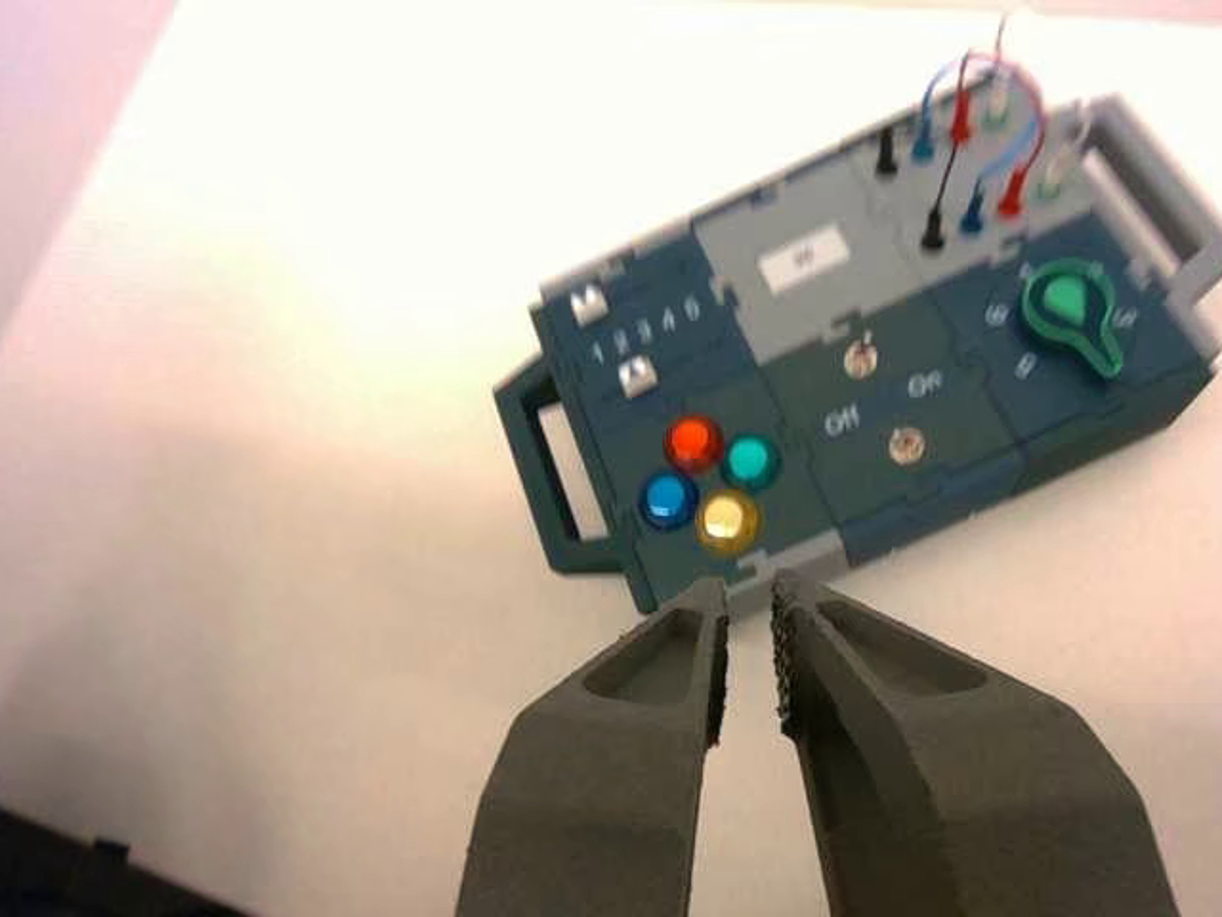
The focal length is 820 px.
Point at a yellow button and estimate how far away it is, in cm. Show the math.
Position in the image: (728, 514)
Edges: (728, 490), (728, 554)
Apparent size = 554 - 490 = 64 px
Physical size ~ 3.3 cm
Distance = focal length * physical size / apparent size = 820 * 3.3 / 64 = 42.3 cm
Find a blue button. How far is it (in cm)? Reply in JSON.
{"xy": [671, 491], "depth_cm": 42.2}
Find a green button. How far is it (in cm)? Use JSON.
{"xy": [751, 467], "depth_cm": 41.7}
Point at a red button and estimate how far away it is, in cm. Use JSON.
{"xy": [694, 440], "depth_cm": 42.8}
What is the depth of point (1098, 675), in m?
0.437
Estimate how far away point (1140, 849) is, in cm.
7.1
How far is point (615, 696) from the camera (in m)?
0.087
